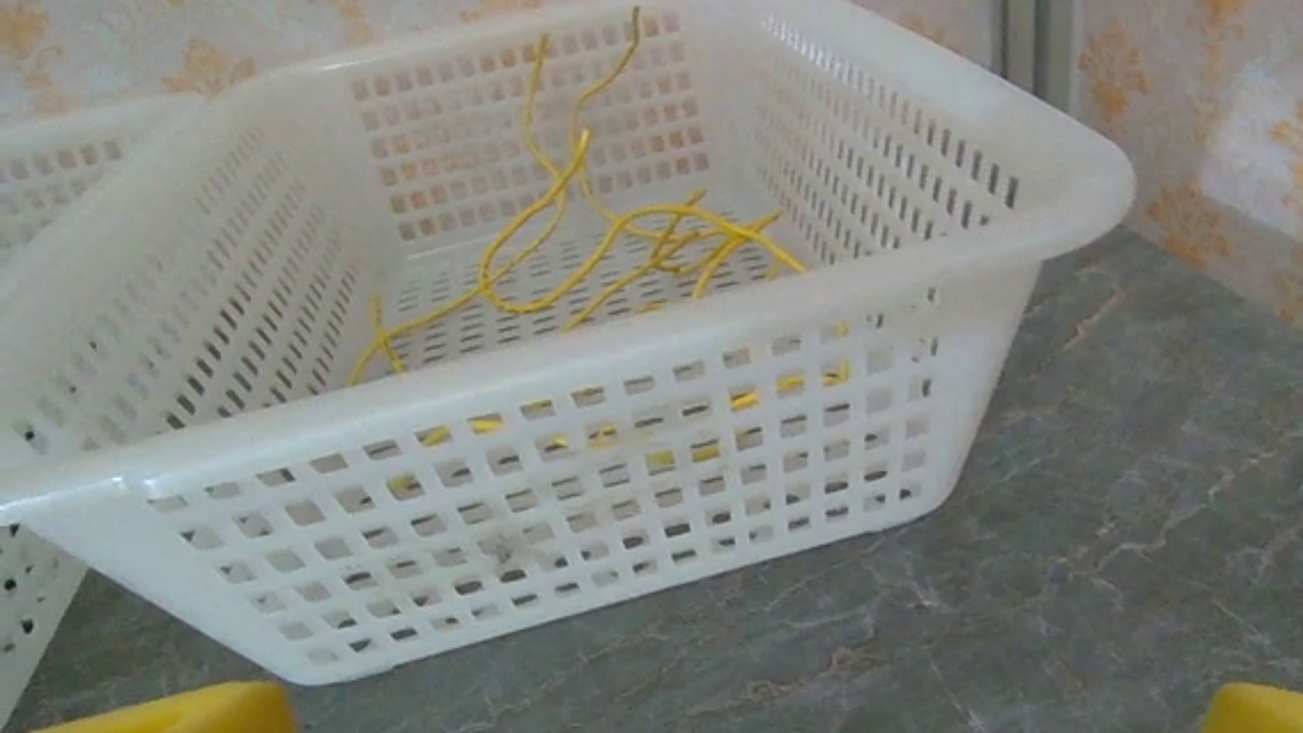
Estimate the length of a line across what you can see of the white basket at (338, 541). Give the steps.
Real span ≈ 24.4 cm
Edge pixels: (17, 459), (1116, 147)
Apparent span = √((1116 - 17)² + (459 - 147)²) = 1142 px
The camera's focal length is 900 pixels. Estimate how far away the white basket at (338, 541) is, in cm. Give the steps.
Depth = focal length × real span / apparent span = 900 × 24.4 / 1142 = 19.2 cm
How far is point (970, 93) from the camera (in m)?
0.249
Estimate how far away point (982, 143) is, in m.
0.237
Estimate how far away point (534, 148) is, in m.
0.452
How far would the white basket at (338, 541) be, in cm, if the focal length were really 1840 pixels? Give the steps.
Depth = focal length × real span / apparent span = 1840 × 24.4 / 1142 = 39.3 cm
